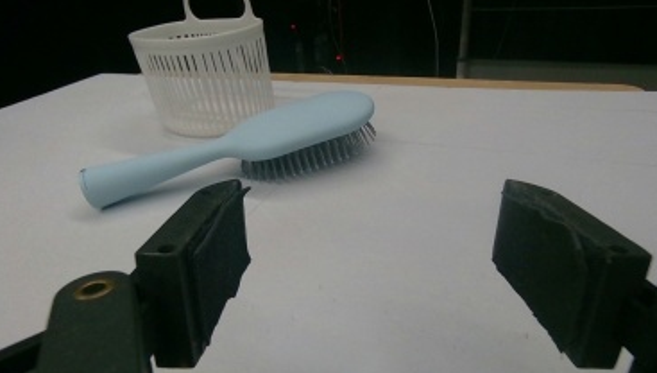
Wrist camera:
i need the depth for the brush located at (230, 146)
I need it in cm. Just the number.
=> 28.9
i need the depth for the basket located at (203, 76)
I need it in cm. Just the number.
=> 34.8
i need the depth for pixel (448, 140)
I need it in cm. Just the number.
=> 32.4
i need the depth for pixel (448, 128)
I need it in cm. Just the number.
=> 34.7
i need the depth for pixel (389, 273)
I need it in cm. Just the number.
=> 20.2
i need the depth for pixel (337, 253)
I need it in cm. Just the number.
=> 22.0
